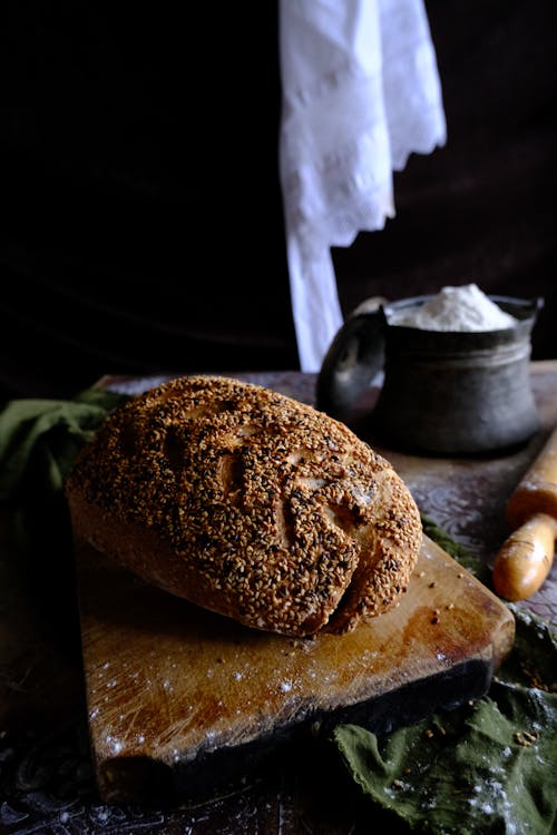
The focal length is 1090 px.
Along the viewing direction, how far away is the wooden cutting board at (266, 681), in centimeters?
63.1 centimeters

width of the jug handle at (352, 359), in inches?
1.9 inches

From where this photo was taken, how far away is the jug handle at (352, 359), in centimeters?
95.6 centimeters

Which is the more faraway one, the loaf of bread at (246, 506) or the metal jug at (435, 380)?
the metal jug

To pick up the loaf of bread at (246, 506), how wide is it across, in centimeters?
13.7 centimeters

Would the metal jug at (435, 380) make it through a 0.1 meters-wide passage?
no

